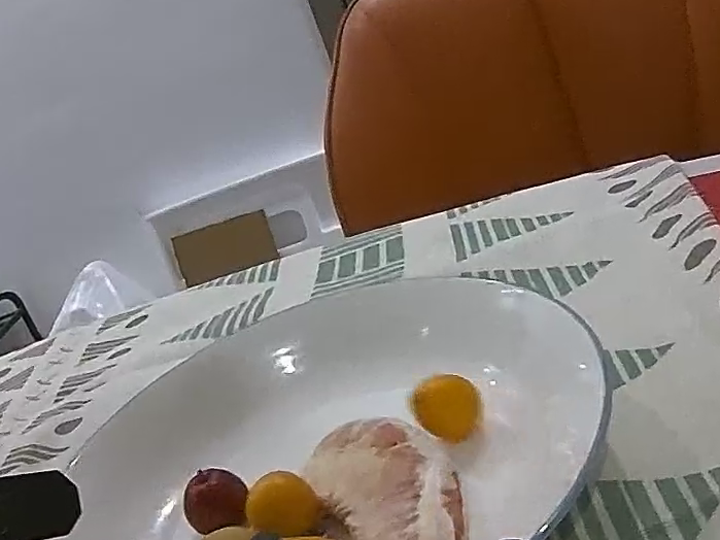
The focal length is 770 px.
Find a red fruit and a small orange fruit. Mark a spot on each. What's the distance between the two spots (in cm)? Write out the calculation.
Red fruit: at (216, 500), depth: about 26.4 cm
Small orange fruit: at (445, 402), depth: about 26.4 cm
Gap in the image plane: about 8.7 cm
Depth gap = 26.4 - 26.4 = 0.0 cm
Straight-line distance = sqrt(gap in the image plane^2 + depth gap^2) = sqrt(8.7^2 + 0.0^2) = 8.7 cm
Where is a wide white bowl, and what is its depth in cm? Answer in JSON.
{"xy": [250, 402], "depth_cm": 32.7}
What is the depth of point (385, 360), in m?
0.316
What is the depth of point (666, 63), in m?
0.660
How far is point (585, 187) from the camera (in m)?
0.465
